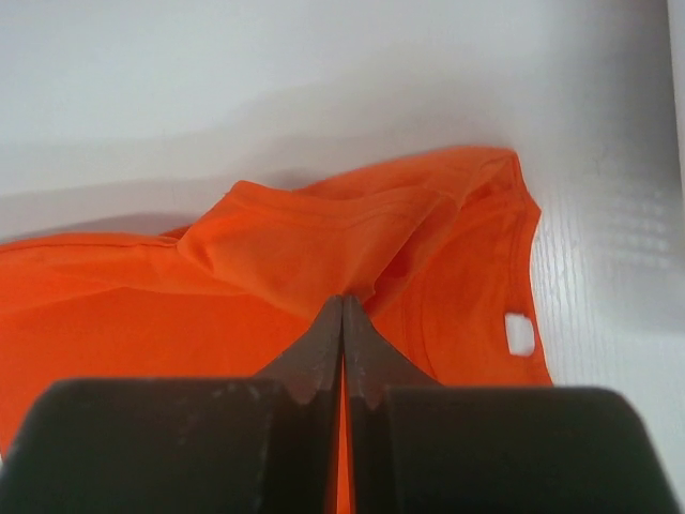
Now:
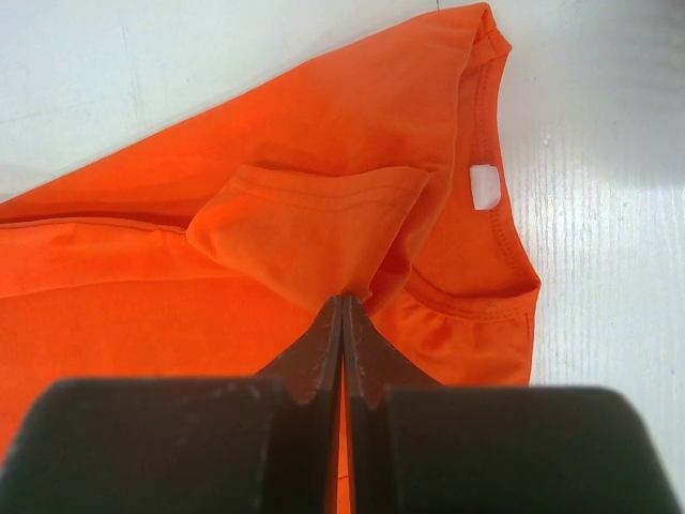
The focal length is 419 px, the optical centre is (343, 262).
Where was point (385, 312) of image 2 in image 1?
hidden
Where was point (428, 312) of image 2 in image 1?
hidden
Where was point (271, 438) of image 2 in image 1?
on the gripper
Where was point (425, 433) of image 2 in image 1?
on the gripper
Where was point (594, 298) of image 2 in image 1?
hidden
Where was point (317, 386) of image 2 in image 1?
on the gripper
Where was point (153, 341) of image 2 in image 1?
hidden
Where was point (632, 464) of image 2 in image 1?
on the gripper
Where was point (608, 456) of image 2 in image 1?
on the gripper
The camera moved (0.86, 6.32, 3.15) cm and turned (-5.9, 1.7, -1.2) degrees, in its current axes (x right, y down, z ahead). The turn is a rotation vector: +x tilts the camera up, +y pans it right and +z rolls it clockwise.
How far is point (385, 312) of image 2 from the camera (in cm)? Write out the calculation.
In image 1: hidden, so can't triangulate
Depth ≈ 27.8 cm
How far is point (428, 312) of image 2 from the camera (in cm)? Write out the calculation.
In image 1: hidden, so can't triangulate
Depth ≈ 26.9 cm
